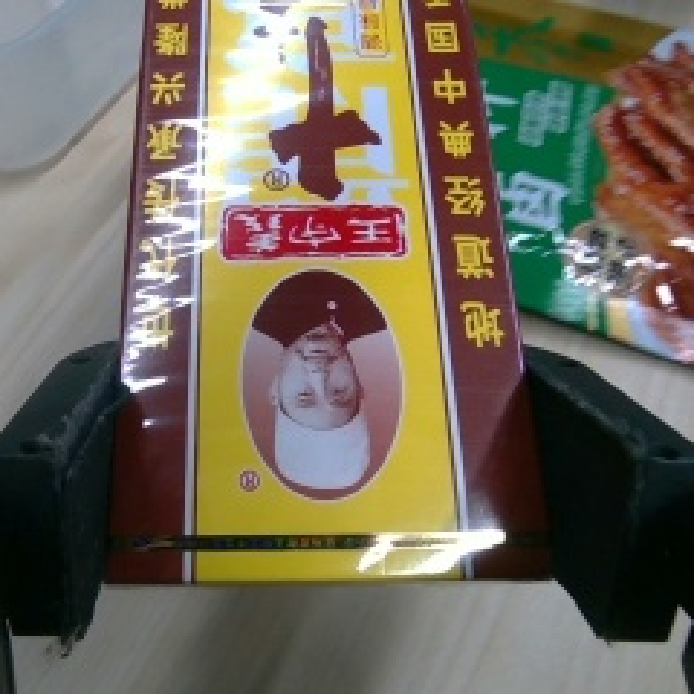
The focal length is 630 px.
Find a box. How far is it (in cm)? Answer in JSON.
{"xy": [319, 290], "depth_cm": 9.0}
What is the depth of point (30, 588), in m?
0.069
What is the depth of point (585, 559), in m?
0.074
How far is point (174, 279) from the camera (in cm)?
9.1
